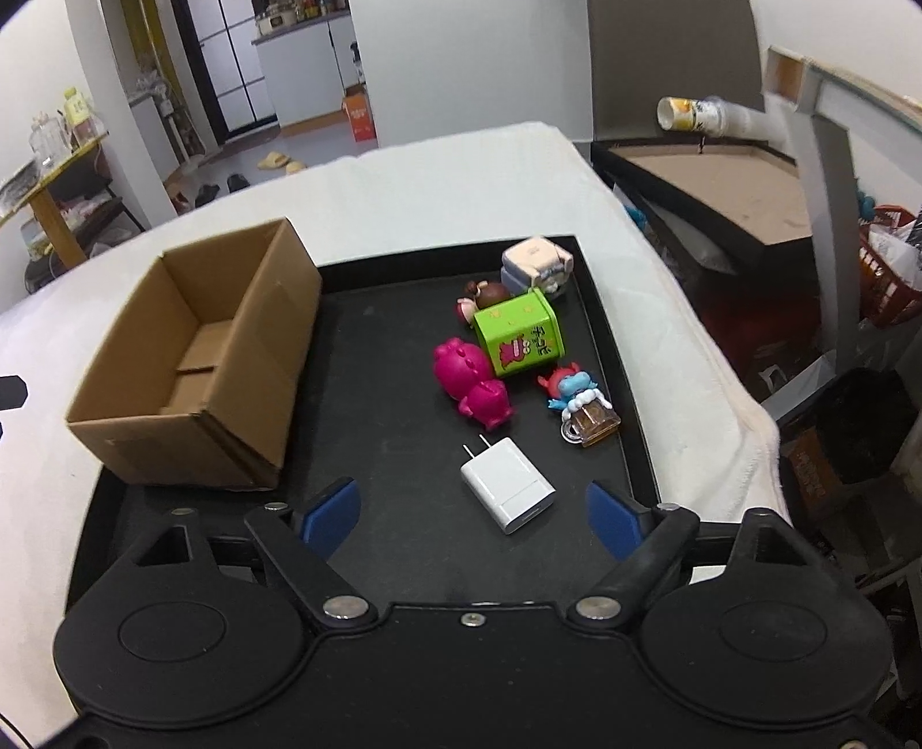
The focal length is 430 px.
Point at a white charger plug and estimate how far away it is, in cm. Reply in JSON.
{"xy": [504, 479], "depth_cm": 24.4}
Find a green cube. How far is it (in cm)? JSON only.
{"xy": [517, 331], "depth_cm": 28.0}
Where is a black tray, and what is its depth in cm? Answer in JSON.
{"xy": [376, 419], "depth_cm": 30.3}
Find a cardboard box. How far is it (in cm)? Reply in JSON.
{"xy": [190, 383], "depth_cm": 33.4}
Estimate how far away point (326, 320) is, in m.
0.38
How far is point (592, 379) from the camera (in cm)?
30.4
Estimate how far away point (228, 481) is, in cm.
24.5
